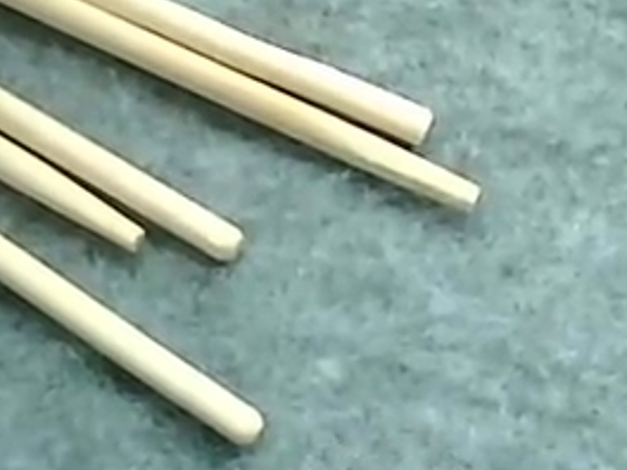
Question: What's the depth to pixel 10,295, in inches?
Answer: 6.4 inches.

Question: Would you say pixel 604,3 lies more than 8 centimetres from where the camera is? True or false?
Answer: True.

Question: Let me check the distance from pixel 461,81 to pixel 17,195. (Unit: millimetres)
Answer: 72 millimetres.

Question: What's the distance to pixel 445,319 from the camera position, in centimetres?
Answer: 16.2 centimetres.

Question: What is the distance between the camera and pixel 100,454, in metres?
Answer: 0.156 metres.

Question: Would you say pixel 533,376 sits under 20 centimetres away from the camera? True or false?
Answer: True.

